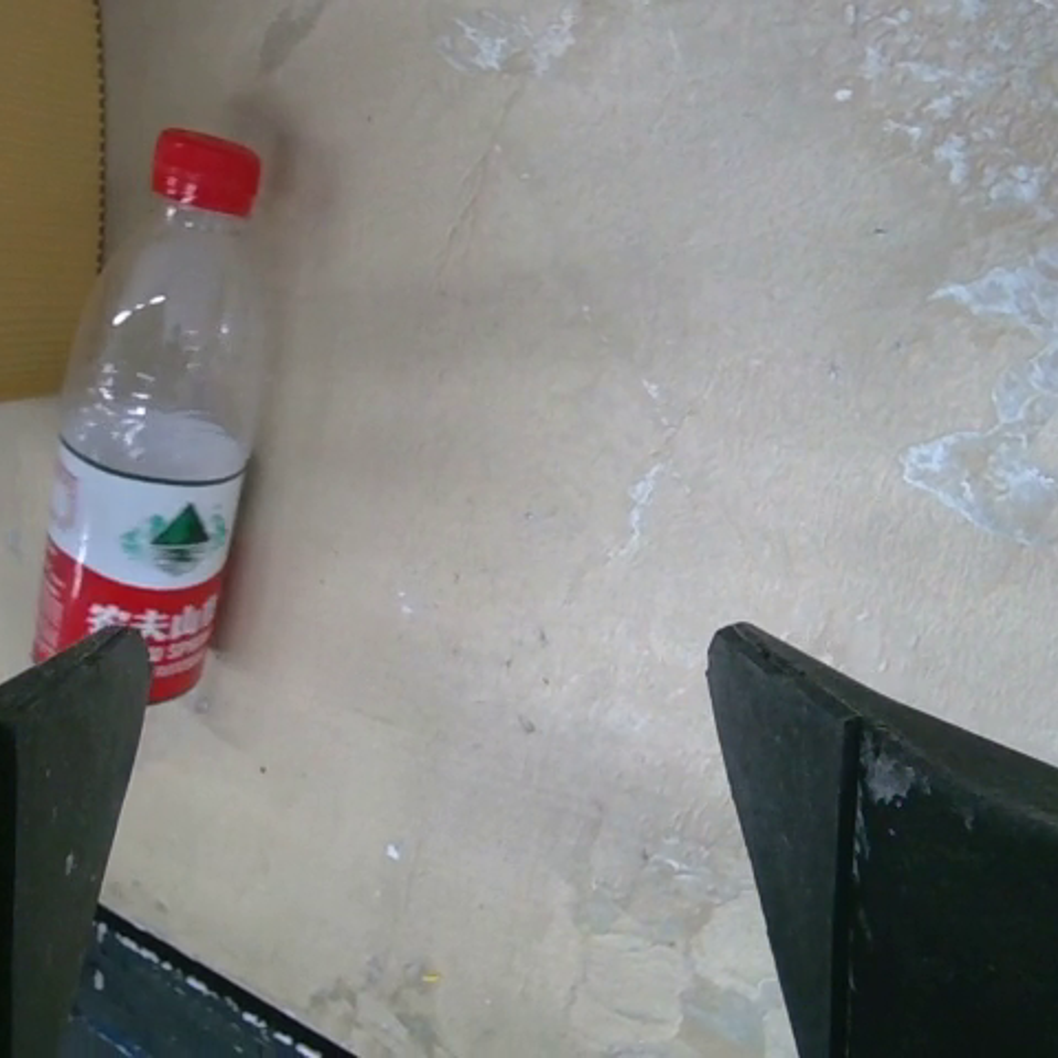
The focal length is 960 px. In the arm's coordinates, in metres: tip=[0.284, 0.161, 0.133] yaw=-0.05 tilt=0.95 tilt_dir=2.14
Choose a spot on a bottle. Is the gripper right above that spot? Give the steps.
Bottle: pixel (162, 395)
Going straight down, the gripper lands at: (732, 540)
Offset right in the image ≈ -0.168 m
Offset up in the image ≈ 0.036 m
Image right, in the arm's axes = (cos(yaw), sin(yaw)) = (cos(-0.05), sin(-0.05)) = (0.999, -0.050)
Image up, in the arm's axes = (-sin(yaw), cos(yaw)) = (0.050, 0.999)
Move = offset right × image right + offset up × image up = -0.168 × (0.999, -0.050) + 0.036 × (0.050, 0.999) = (-0.166, 0.044) m
Goal = tip + move = (0.284, 0.161) + (-0.166, 0.044) = (0.118, 0.205) m
Distance to move = √((-0.166)² + 0.044²) = 0.172 m
Lined up (within 0.02 m)? 0.172 ≥ 0.02, so no
